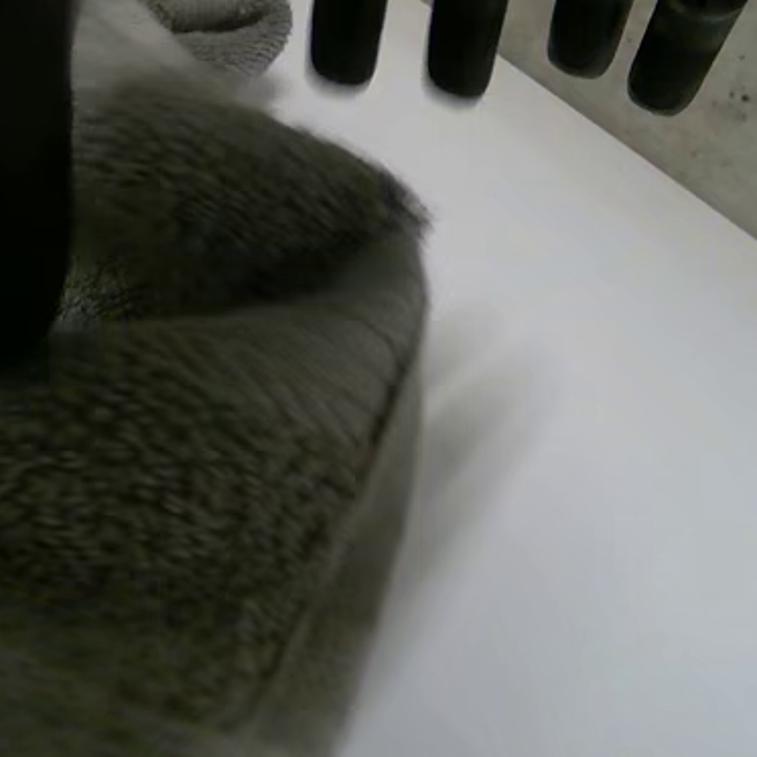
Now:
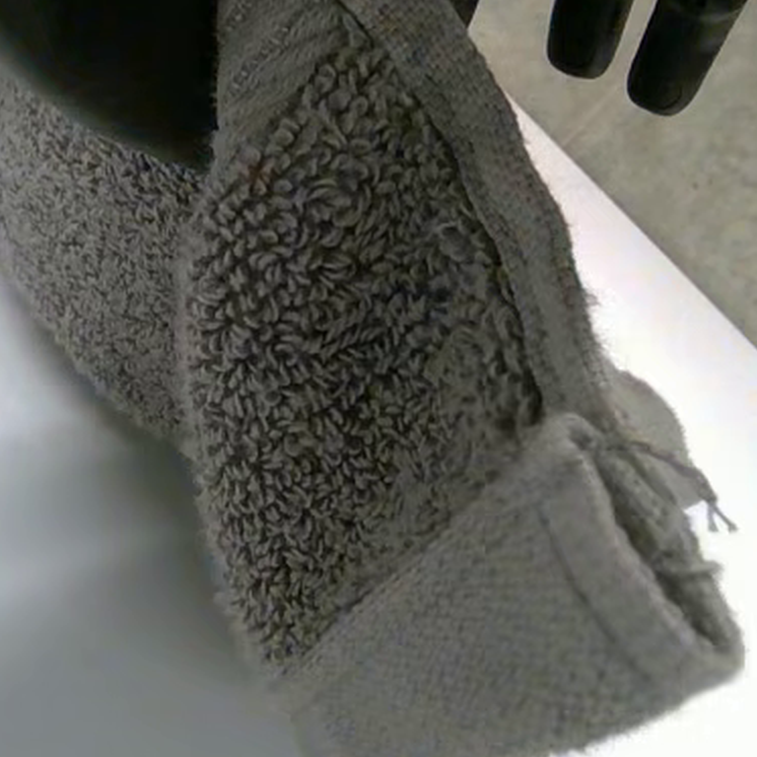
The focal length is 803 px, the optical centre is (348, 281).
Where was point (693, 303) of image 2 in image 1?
[633, 166]
